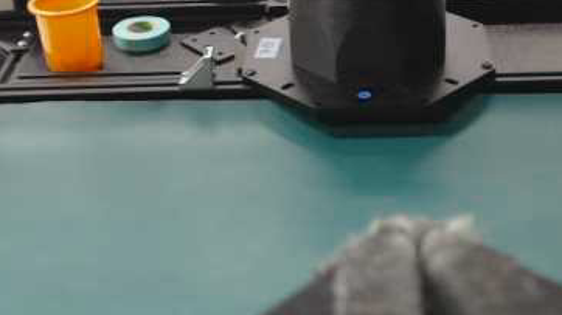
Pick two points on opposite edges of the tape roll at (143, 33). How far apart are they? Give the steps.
Real size ≈ 4.9 cm
Edges: (112, 34), (169, 34)
Size in the image = 169 - 112 = 57 px
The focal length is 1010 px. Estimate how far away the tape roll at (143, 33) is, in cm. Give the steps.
Distance = focal length * real size / size in the image = 1010 * 4.9 / 57 = 86.8 cm
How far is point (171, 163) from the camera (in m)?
0.716
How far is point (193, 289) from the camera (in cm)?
59.6
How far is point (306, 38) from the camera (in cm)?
76.3
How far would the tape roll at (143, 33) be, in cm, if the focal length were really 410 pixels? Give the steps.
Distance = focal length * real size / size in the image = 410 * 4.9 / 57 = 35.2 cm
